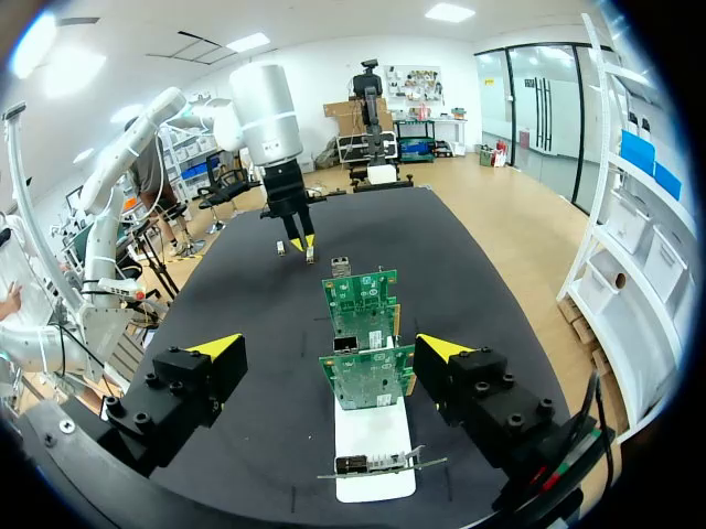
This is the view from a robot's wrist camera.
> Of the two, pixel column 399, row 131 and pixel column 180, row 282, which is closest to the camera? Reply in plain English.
Comparing pixel column 399, row 131 and pixel column 180, row 282, the smaller distance from the camera belongs to pixel column 180, row 282.
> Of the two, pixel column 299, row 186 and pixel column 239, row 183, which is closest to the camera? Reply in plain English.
Comparing pixel column 299, row 186 and pixel column 239, row 183, the smaller distance from the camera belongs to pixel column 299, row 186.
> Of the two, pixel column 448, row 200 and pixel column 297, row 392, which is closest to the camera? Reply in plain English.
Comparing pixel column 448, row 200 and pixel column 297, row 392, the smaller distance from the camera belongs to pixel column 297, row 392.
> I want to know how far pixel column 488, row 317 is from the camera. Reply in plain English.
In this image, the depth of pixel column 488, row 317 is roughly 0.29 metres.
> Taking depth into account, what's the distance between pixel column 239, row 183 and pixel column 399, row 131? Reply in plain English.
Pixel column 399, row 131 lies at a distance from pixel column 239, row 183 of about 2.85 metres.
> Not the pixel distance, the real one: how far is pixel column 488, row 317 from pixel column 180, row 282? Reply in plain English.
As the crow flies, pixel column 488, row 317 to pixel column 180, row 282 is 2.34 metres.
